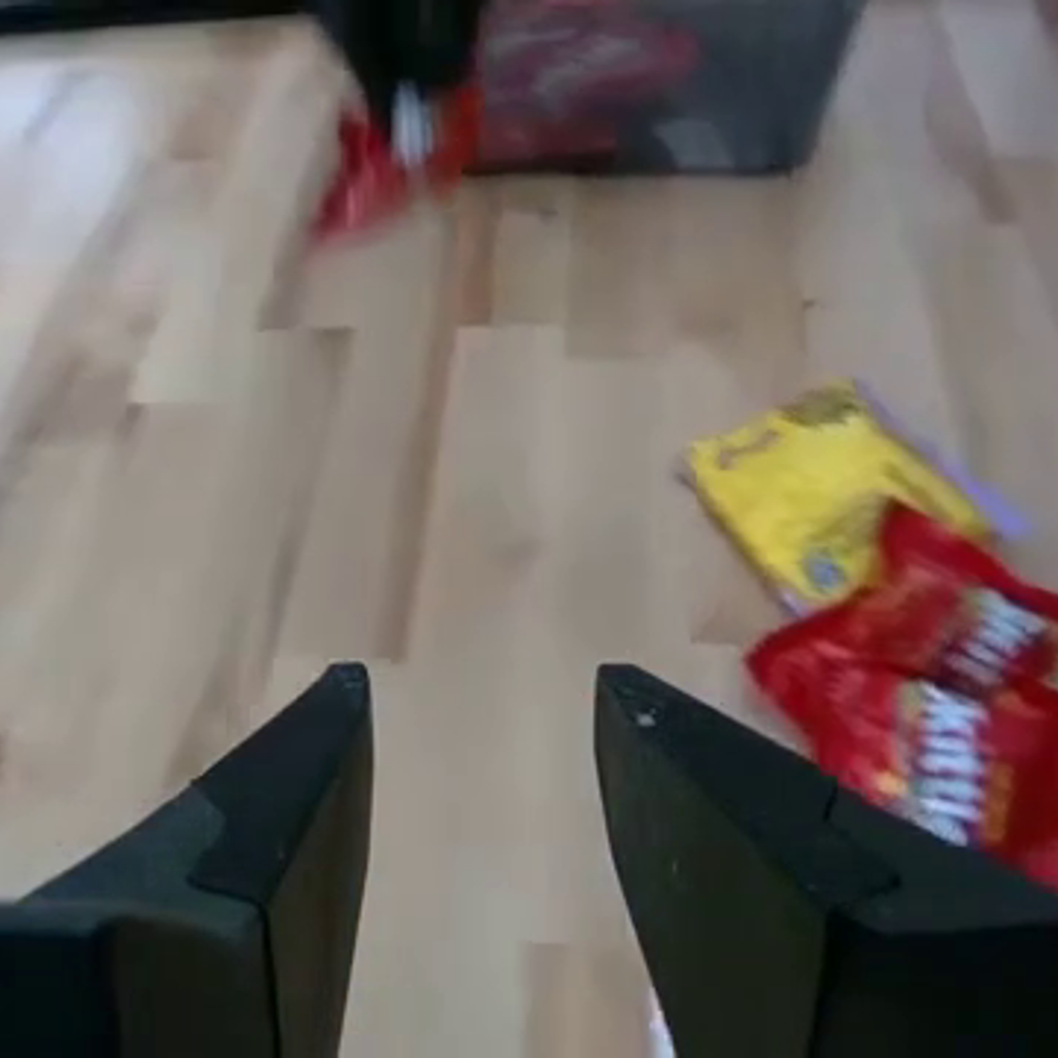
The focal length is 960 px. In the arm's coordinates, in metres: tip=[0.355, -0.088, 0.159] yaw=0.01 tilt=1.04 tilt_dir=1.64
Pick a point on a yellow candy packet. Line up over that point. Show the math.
Yellow candy packet: pixel (792, 474)
Where the gripper would land: (507, 1028)
Offset right in the image ≈ 0.102 m
Offset up in the image ≈ 0.153 m
Image right, in the arm's axes = (cos(yaw), sin(yaw)) = (cos(0.01), sin(0.01)) = (1.000, 0.010)
Image up, in the arm's axes = (-sin(yaw), cos(yaw)) = (-0.010, 1.000)
Move = offset right * image right + offset up * image up = 0.102 * (1.000, 0.010) + 0.153 * (-0.010, 1.000) = (0.100, 0.154) m
New position = tip + move = (0.355, -0.088) + (0.100, 0.154) = (0.455, 0.066) m
Distance to move = sqrt(0.100^2 + 0.154^2) = 0.184 m
Lined up to begin with (within 0.02 m)? 0.184 >= 0.02, so no
